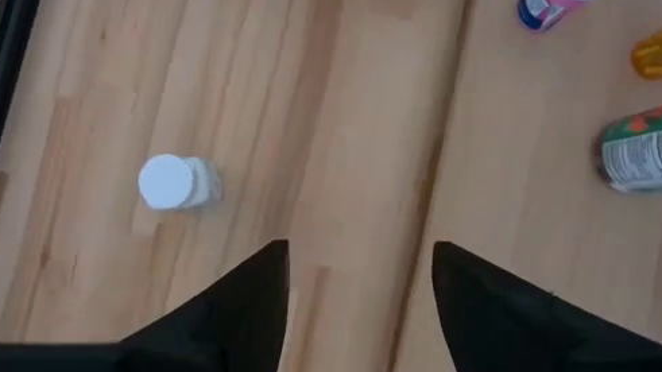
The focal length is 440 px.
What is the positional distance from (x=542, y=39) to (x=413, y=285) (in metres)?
0.239

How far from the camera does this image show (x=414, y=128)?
16.12 inches

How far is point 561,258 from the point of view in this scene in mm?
365

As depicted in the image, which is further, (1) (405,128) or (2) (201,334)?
(1) (405,128)

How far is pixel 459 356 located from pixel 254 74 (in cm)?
35.8

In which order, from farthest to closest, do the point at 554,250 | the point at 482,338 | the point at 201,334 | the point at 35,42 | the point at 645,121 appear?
the point at 35,42
the point at 554,250
the point at 645,121
the point at 482,338
the point at 201,334

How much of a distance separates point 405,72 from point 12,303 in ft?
1.351

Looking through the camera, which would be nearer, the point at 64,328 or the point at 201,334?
the point at 201,334

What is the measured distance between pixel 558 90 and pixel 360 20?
0.188 metres

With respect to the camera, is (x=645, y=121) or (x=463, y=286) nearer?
(x=463, y=286)

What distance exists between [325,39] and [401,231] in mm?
192

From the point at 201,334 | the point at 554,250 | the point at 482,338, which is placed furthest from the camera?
the point at 554,250

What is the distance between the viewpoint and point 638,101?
37.8cm

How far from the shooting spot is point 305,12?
16.23 inches

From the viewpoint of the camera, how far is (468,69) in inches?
14.69

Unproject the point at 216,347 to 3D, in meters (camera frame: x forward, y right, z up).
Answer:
(0.058, -0.015, -0.021)

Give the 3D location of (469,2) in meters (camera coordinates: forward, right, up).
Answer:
(0.389, 0.124, 0.164)

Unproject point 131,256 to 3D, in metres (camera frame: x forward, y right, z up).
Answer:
(0.389, -0.179, -0.064)

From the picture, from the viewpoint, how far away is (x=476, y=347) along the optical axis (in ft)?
0.274

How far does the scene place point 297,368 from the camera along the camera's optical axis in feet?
1.277

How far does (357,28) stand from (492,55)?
4.93 inches

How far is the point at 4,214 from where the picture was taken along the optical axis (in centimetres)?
38.5

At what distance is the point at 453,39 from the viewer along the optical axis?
0.418 metres
